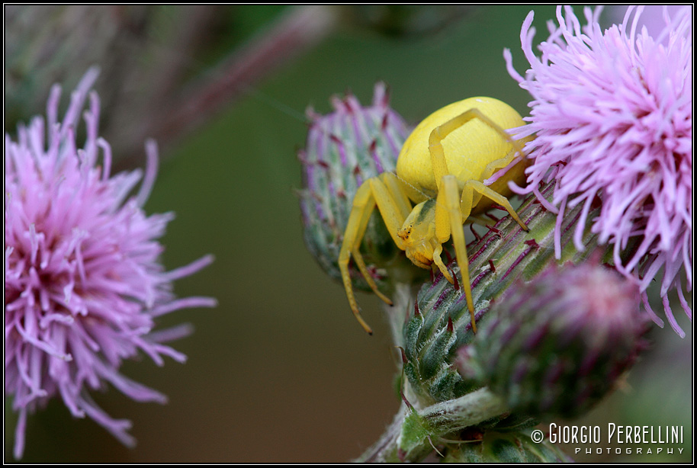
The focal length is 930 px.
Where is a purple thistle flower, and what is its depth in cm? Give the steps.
Pixel: (81, 270)
Endpoints: (81, 81), (90, 416)
Apparent size = sqrt((90 - 81)**2 + (416 - 81)**2) = 335 px
Real size ~ 1.7 cm
Distance = focal length * real size / apparent size = 930 * 1.7 / 335 = 4.7 cm
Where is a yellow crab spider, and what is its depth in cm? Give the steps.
Pixel: (439, 189)
Endpoints: (348, 296), (510, 107)
Apparent size = sqrt((510 - 348)**2 + (296 - 107)**2) = 249 px
Real size ~ 1.1 cm
Distance = focal length * real size / apparent size = 930 * 1.1 / 249 = 4.1 cm
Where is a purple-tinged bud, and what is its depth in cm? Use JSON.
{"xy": [342, 176], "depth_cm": 4.9}
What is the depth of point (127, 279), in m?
0.048
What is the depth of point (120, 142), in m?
0.060
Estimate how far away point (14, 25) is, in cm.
5.4
